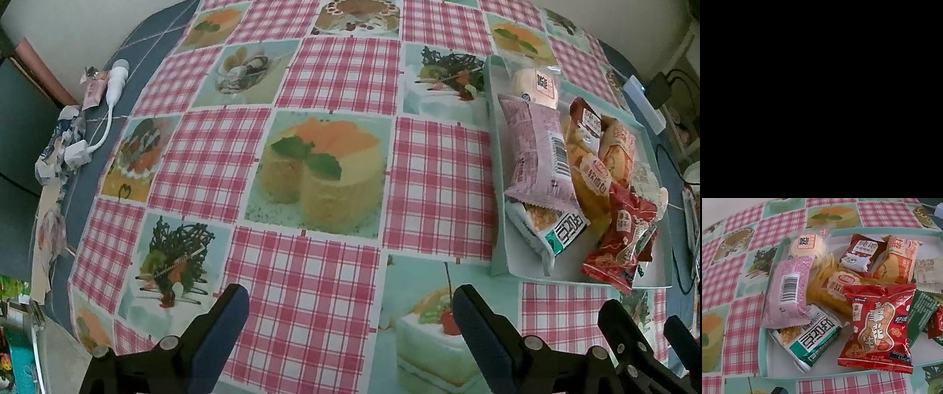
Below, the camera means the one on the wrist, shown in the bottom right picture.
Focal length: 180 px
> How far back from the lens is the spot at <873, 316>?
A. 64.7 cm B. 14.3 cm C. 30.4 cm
B
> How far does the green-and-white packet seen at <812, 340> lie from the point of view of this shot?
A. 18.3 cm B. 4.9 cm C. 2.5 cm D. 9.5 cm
A
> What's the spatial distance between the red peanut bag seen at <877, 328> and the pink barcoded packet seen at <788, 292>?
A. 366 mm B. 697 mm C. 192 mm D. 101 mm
D
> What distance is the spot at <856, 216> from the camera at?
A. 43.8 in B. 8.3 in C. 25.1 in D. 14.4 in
D
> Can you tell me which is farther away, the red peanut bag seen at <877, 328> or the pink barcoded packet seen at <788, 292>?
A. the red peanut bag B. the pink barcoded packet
B
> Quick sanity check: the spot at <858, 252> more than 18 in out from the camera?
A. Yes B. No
B
